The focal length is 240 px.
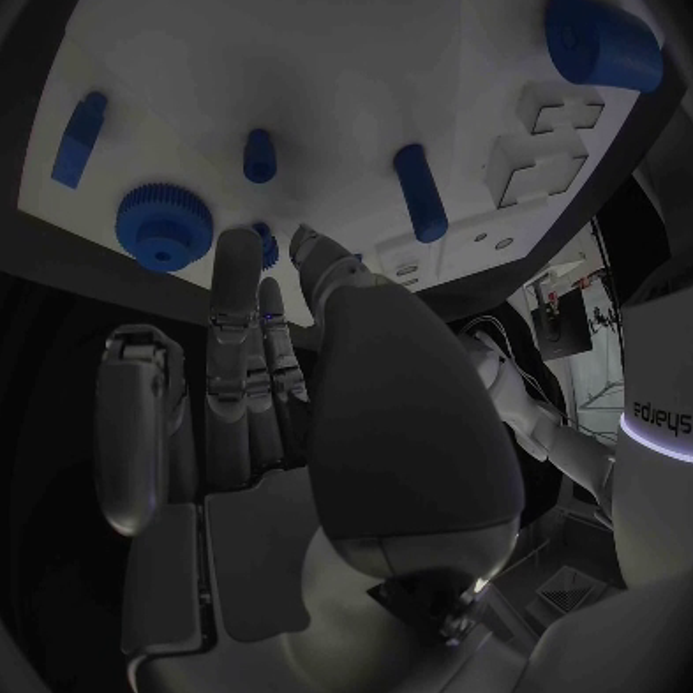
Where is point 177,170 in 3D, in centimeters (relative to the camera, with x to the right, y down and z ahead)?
(-8.4, -7.0, 8.5)

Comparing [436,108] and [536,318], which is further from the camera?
[536,318]

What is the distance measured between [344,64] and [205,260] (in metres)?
0.157

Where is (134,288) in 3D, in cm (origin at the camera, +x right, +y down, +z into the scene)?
(-20.1, -4.1, 16.5)

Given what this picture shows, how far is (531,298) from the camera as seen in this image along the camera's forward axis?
152.1 cm

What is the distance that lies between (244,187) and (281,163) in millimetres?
21

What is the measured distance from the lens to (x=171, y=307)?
0.739 feet

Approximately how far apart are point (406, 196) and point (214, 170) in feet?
0.322

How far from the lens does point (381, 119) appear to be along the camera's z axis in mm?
80

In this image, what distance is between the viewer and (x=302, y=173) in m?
0.099

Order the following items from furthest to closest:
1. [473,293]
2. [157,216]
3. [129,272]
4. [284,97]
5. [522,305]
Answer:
[522,305] → [473,293] → [129,272] → [157,216] → [284,97]

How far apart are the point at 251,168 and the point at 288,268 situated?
139 mm

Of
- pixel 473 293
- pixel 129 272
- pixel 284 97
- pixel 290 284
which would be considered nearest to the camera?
pixel 284 97

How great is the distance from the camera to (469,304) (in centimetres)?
53.4

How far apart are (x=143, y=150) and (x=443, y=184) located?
6.43 inches

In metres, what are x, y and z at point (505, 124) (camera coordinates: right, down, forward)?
(0.098, -0.103, 0.098)

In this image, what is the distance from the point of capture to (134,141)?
0.061 metres

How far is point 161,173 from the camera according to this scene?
0.082 metres

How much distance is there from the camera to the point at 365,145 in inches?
3.62

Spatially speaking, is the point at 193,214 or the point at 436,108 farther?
the point at 193,214

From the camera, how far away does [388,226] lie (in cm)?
18.3

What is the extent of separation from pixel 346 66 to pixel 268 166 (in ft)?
0.135

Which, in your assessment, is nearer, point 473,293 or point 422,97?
point 422,97
